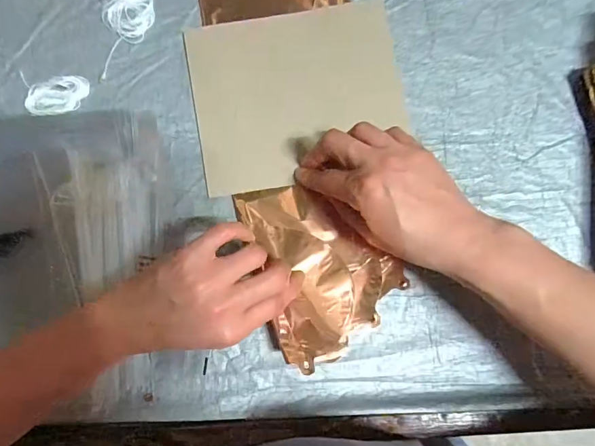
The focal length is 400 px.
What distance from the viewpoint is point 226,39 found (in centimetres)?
39.6

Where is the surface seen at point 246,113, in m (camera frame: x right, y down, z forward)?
(-0.049, -0.105, 0.389)

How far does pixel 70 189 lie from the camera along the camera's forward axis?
34.0 cm

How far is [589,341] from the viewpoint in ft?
0.87

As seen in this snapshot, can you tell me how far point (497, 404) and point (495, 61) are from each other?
1.006 ft

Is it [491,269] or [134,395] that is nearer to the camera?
[491,269]

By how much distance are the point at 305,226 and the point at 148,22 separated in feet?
0.83

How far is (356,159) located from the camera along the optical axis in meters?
0.31

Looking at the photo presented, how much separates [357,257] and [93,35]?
12.99 inches

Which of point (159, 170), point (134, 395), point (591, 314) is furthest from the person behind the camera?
point (159, 170)

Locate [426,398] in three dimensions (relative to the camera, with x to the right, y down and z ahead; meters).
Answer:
(0.109, 0.150, 0.345)

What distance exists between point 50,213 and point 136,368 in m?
0.15

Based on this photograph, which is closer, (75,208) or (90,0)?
(75,208)

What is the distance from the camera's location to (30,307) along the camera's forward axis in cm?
31.2

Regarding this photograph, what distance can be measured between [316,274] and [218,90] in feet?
0.65

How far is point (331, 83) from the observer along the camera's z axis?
40.2cm

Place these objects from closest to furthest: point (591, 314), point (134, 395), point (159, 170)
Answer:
point (591, 314)
point (134, 395)
point (159, 170)

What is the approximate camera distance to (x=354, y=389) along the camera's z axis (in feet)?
1.14

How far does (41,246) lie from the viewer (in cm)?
33.1

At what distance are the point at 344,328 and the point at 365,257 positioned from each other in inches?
2.58

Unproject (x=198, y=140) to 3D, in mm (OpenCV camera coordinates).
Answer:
(-93, -77, 375)

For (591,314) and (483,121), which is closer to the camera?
(591,314)

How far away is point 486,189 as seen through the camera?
37.9 cm
